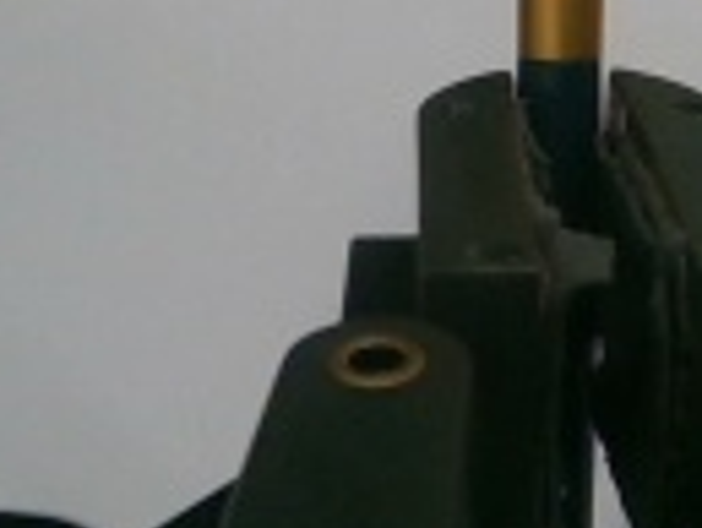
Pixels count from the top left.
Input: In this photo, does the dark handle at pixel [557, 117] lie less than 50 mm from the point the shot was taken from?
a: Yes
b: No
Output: b
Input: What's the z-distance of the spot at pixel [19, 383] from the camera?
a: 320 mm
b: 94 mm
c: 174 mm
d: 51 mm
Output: a
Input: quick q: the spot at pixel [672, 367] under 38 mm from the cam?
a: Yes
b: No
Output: b
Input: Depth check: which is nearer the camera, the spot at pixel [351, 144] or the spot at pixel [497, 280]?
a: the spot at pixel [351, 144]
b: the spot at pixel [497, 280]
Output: b
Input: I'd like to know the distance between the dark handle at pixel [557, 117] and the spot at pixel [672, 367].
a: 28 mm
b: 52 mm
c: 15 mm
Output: a
